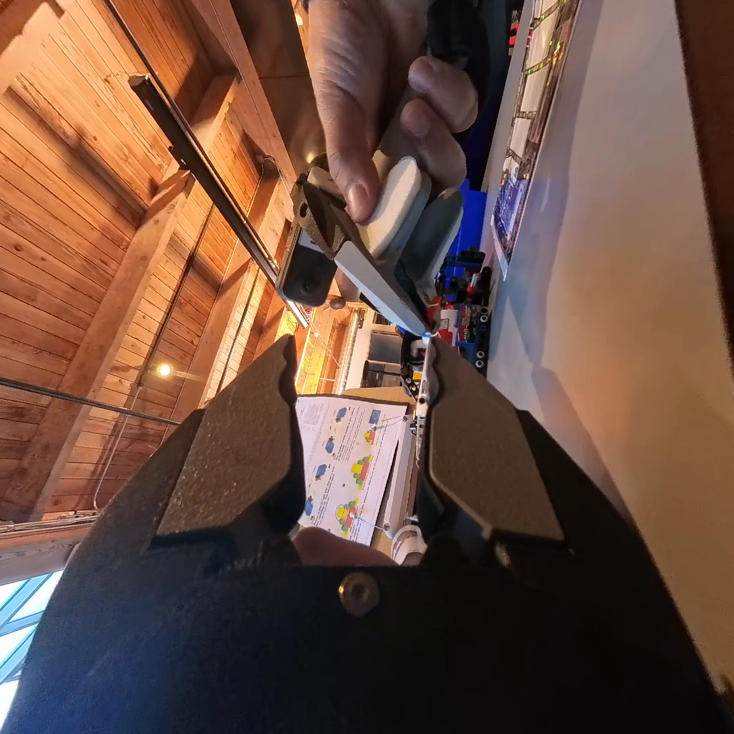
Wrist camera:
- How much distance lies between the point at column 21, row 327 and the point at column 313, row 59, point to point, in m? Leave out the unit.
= 3.08
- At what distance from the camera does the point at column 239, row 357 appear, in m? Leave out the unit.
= 4.78
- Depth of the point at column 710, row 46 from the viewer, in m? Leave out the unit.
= 0.07
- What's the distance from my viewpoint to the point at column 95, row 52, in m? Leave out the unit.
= 2.40
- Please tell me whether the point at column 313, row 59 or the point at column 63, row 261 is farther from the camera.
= point at column 63, row 261
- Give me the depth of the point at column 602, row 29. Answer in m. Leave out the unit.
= 0.12
